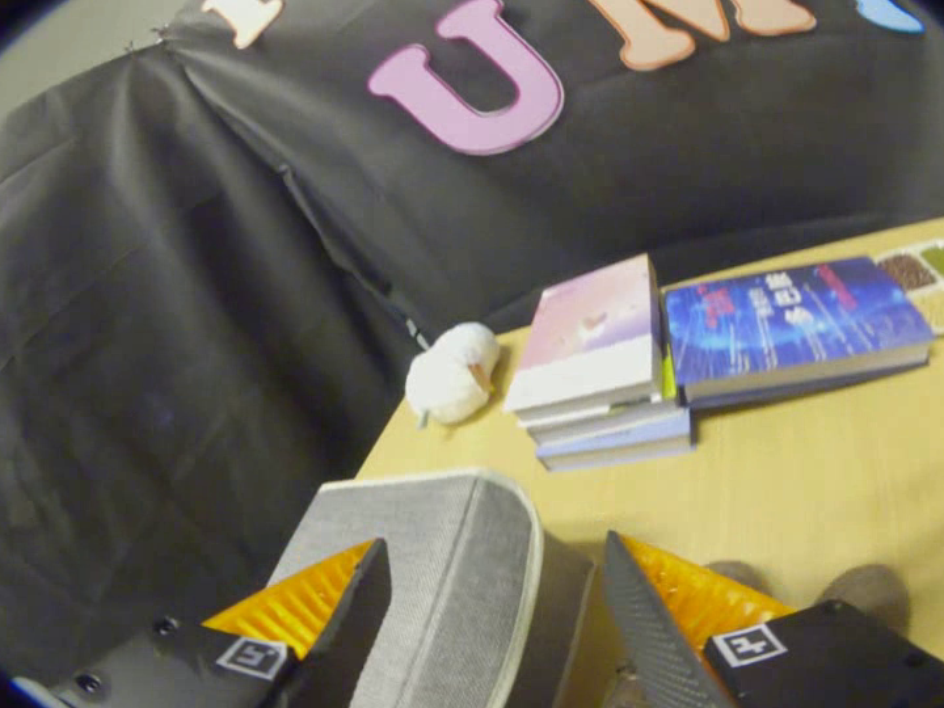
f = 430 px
(1) Tell me if the white plush toy at [451, 386] would slide into a 0.23 m opening without touching the sides. Answer yes or no.
Solution: Yes.
(2) What depth would a depth sensor at the camera report for the white plush toy at [451, 386]? A rough figure will do.
Solution: Around 0.62 m.
